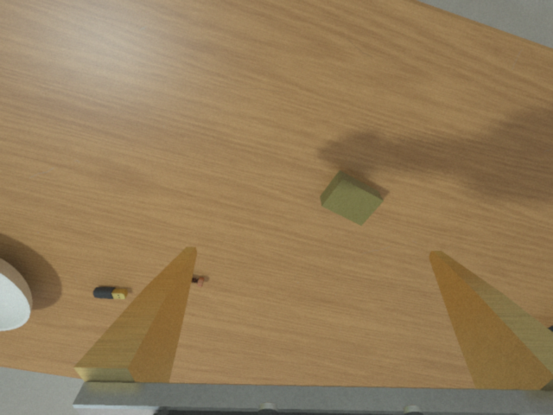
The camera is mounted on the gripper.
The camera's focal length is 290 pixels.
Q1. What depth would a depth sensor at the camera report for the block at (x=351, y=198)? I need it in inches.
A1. 8.6

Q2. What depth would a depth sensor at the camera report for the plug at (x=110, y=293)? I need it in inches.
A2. 11.5

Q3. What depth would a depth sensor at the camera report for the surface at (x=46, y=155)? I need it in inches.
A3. 8.7

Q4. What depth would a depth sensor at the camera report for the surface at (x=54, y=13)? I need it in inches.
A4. 6.8

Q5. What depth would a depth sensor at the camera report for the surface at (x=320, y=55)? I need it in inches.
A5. 7.1

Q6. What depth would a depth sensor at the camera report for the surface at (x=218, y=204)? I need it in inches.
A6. 9.5

